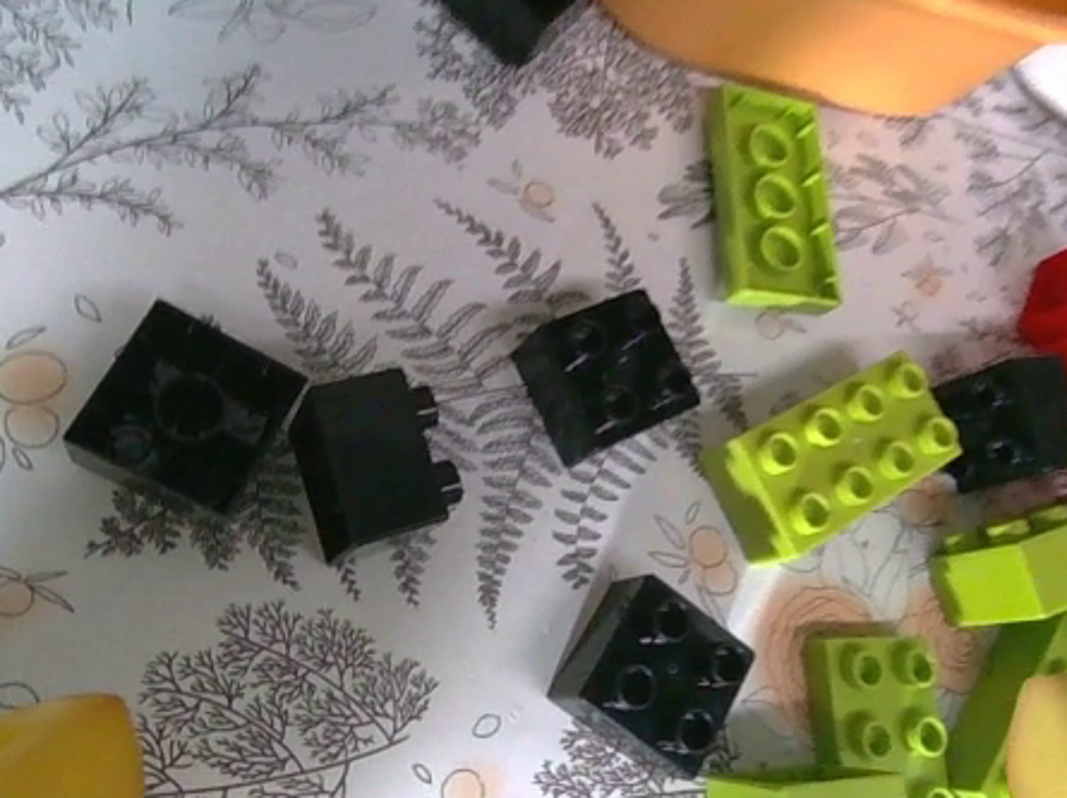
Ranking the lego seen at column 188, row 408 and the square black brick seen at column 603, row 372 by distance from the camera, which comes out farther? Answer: square black brick
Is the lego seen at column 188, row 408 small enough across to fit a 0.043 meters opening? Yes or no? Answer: Yes
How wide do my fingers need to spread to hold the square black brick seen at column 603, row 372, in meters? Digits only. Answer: 0.035
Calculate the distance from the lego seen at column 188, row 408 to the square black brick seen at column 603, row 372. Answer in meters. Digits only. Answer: 0.088
